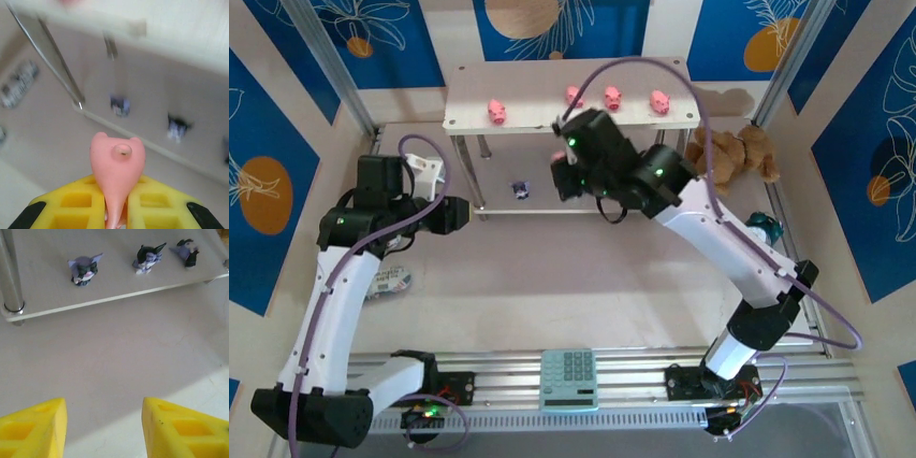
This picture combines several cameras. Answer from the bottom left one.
Does the metal shelf leg at pixel 3,257 lie on the left-hand or right-hand side of the gripper? Answer: left
wrist camera vertical offset from the tool axis to the metal shelf leg at pixel 3,257 Answer: 2.0 in up
How far forward until the jaws are level with the metal shelf leg at pixel 3,257? Answer: 4.7 in
